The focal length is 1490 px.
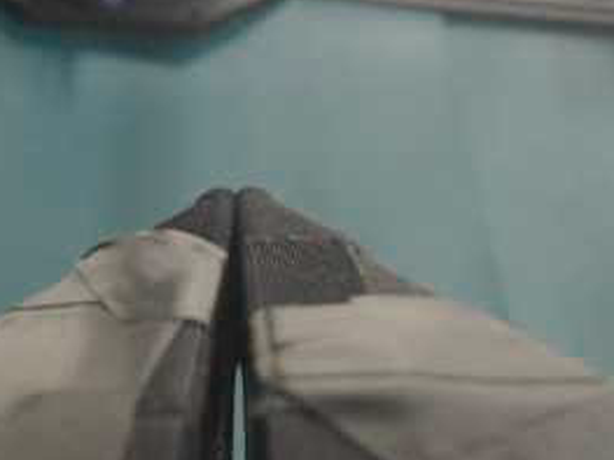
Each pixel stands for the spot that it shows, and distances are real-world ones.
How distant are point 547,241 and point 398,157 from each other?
0.082 metres

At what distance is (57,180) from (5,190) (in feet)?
0.078

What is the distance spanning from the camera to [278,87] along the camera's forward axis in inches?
28.83

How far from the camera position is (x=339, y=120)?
28.39 inches

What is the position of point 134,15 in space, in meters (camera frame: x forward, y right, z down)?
(0.739, -0.086, -0.108)

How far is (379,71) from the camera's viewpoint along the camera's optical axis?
29.80 inches

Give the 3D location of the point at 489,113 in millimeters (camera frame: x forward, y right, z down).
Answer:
(744, 91, -58)

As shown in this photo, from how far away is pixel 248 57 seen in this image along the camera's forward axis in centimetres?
74.8

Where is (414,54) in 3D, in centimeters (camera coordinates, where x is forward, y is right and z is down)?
(77.4, 5.6, -9.1)

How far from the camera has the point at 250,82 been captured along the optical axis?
0.732 meters

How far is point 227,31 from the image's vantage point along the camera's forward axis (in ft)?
2.508

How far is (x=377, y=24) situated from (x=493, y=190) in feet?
0.458

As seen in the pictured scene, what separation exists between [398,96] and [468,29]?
8.2cm

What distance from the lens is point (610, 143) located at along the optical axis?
74.0 cm

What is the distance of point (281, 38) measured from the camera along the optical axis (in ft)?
2.513

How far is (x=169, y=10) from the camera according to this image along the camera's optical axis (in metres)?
0.746

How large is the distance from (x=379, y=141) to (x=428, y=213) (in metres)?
0.054
